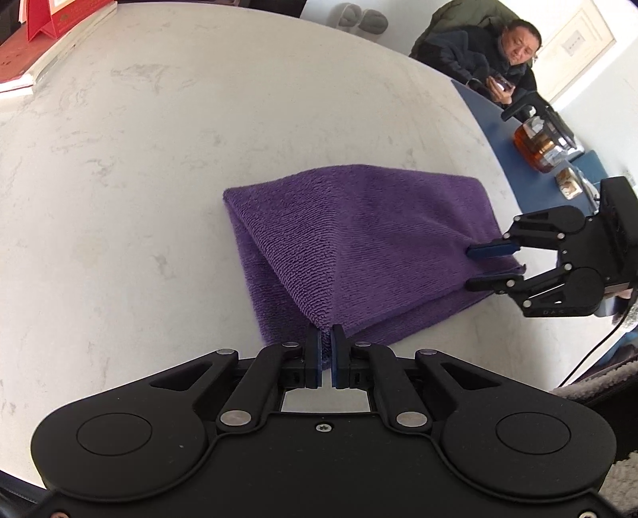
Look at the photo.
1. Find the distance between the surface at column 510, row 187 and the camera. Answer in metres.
0.45
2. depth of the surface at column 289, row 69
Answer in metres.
0.34
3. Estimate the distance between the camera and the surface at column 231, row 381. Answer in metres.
0.09
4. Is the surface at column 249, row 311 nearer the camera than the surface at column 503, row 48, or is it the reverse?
surface at column 249, row 311
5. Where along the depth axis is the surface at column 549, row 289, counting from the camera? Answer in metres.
0.22
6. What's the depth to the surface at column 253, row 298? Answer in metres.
0.19
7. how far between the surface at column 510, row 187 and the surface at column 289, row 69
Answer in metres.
0.41
